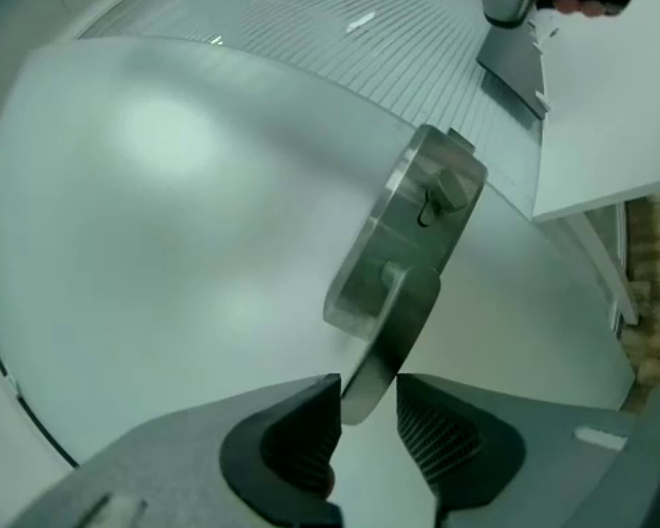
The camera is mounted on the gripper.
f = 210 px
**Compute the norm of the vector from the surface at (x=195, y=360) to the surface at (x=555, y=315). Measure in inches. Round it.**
around 29 inches

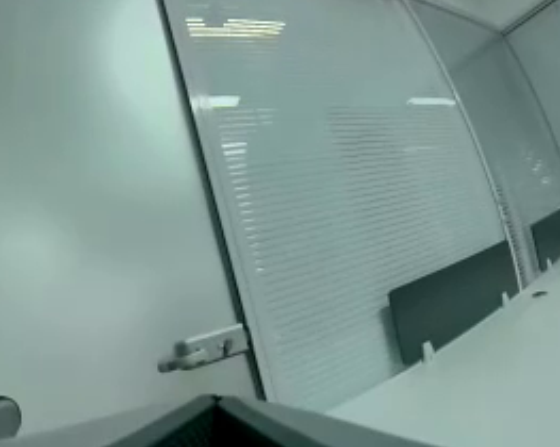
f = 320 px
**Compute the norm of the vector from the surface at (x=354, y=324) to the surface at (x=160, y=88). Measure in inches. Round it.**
around 33 inches

